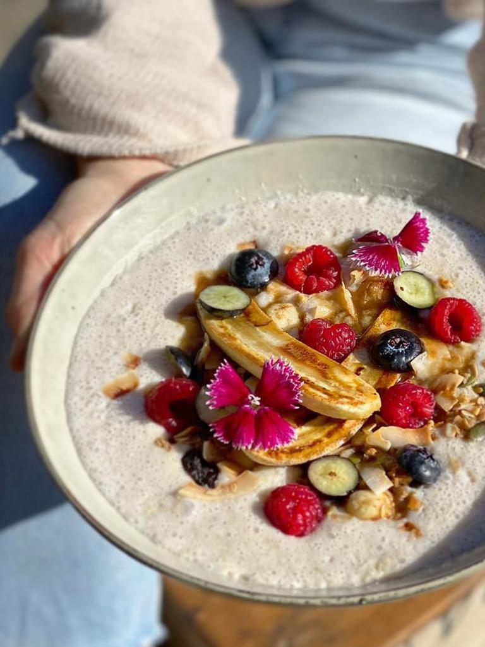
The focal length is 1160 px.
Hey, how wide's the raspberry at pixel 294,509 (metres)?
I'd say 0.019 metres.

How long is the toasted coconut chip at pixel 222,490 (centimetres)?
About 2.6 centimetres.

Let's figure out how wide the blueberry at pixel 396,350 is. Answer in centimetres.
About 1.7 centimetres across.

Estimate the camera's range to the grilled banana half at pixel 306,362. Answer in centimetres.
Around 38.7 centimetres.

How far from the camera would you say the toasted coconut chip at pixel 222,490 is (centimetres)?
The toasted coconut chip at pixel 222,490 sits about 37.2 centimetres away.

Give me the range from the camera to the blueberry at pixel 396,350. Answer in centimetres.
38.5 centimetres.

